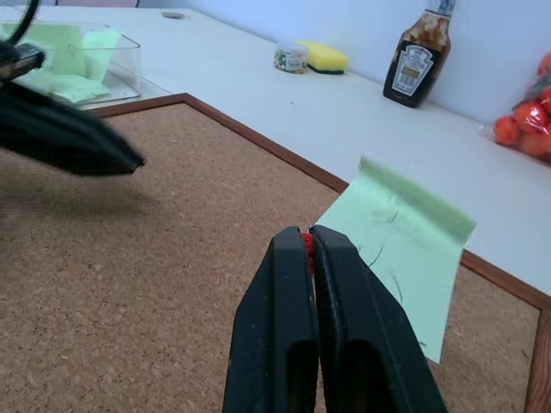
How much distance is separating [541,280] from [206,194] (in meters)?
0.265

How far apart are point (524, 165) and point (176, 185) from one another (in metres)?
0.458

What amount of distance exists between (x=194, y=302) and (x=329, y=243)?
11.4 centimetres

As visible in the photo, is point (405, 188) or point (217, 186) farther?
point (217, 186)

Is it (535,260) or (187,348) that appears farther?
(535,260)

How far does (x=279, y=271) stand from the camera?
70 millimetres

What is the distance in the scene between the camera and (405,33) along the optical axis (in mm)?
549

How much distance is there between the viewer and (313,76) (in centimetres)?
60.2

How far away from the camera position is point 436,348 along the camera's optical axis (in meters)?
0.110

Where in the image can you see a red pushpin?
[305, 241]

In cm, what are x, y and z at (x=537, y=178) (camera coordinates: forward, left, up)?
(42.2, -33.8, 3.5)

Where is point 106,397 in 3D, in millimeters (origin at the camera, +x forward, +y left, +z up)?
(131, 64, -75)

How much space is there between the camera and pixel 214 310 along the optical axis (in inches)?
6.78

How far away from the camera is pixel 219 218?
230 mm

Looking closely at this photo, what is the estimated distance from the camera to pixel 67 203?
21.3cm

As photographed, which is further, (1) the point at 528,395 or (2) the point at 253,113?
(2) the point at 253,113

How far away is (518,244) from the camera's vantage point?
291 mm

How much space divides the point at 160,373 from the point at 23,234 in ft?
0.381
